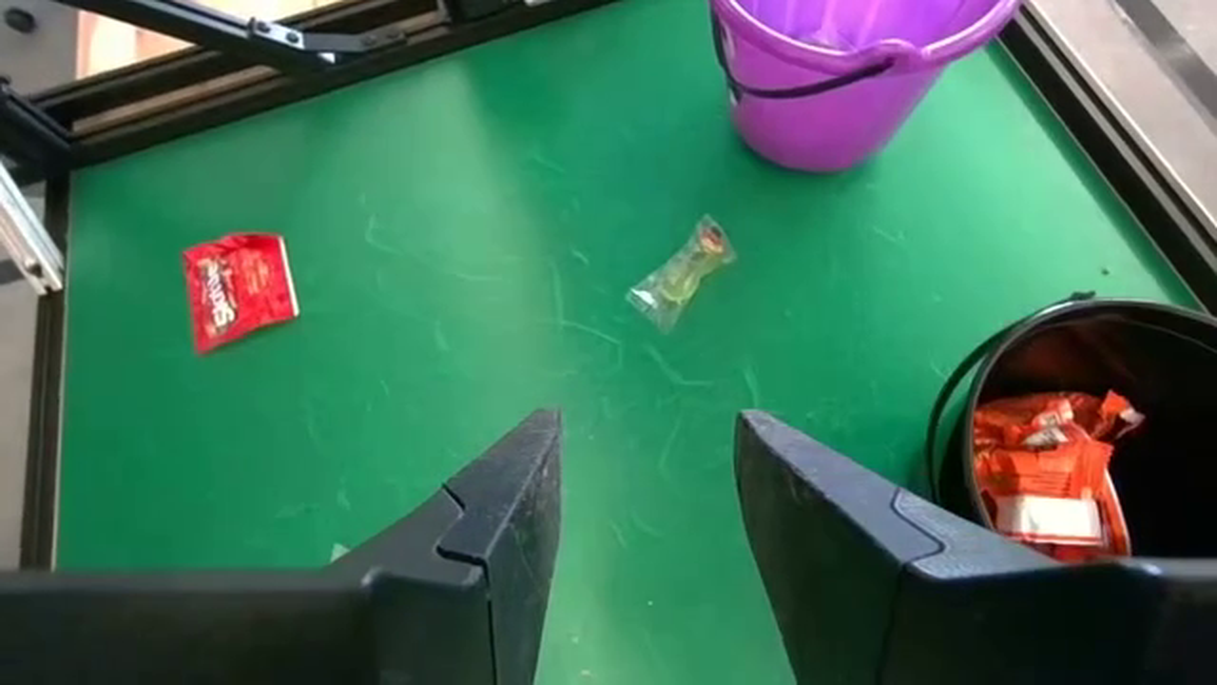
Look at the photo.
Suppose the image is cut in two down the middle and only the right piece is saved. Is the part of the black bucket at (x=1092, y=345) in the saved piece?
yes
With pixel columns counted from the left edge, is the black bucket at (x=1092, y=345)'s column minus the centre column negative or positive?
positive
